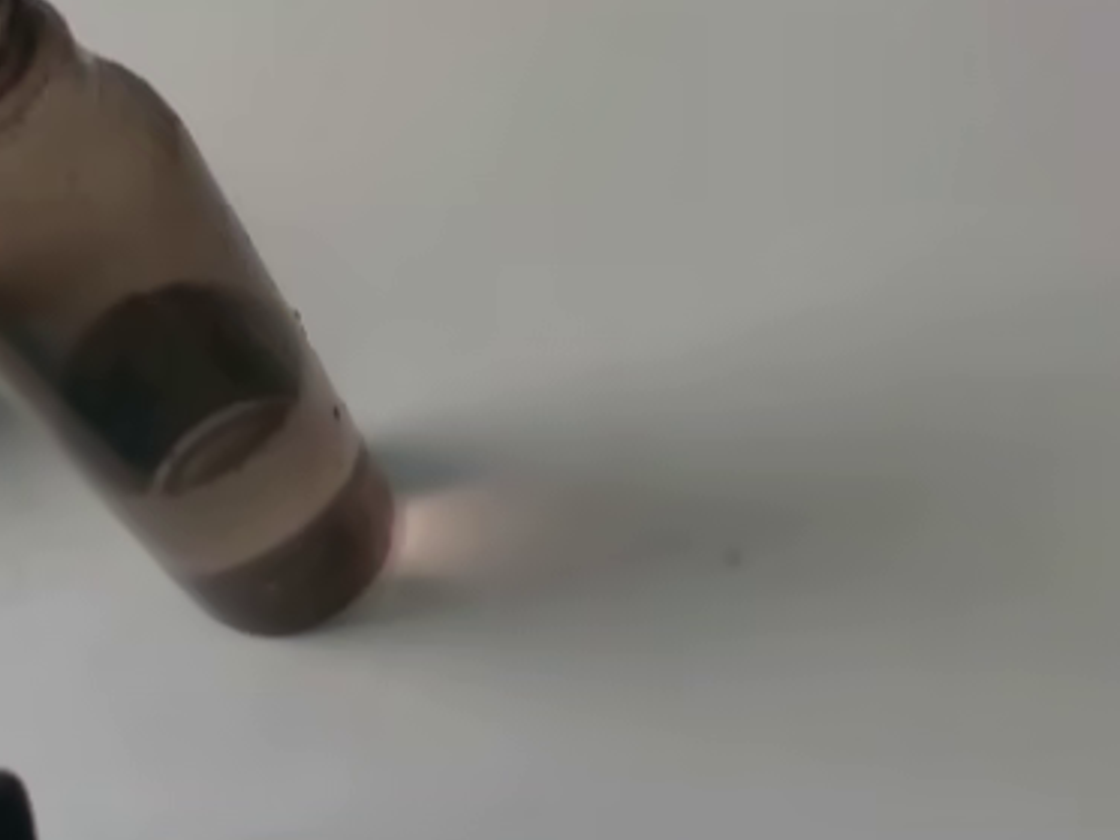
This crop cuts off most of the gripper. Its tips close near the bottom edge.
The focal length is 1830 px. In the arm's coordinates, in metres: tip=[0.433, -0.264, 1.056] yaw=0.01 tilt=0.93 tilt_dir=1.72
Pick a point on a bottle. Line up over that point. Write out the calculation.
Bottle: pixel (100, 290)
Going straight down, the gripper lands: below the picture
Offset right in the picture ≈ -0.152 m
Offset up in the picture ≈ 0.170 m
Picture right, in the arm's axes = (cos(yaw), sin(yaw)) = (cos(0.01), sin(0.01)) = (1.000, 0.010)
Picture up, in the arm's axes = (-sin(yaw), cos(yaw)) = (-0.010, 1.000)
Move = offset right × picture right + offset up × picture up = -0.152 × (1.000, 0.010) + 0.170 × (-0.010, 1.000) = (-0.154, 0.168) m
Target = tip + move = (0.433, -0.264) + (-0.154, 0.168) = (0.279, -0.096) m
Distance to move = √((-0.154)² + 0.168²) = 0.228 m
Lined up before moving (within 0.02 m)? 0.228 ≥ 0.02, so no
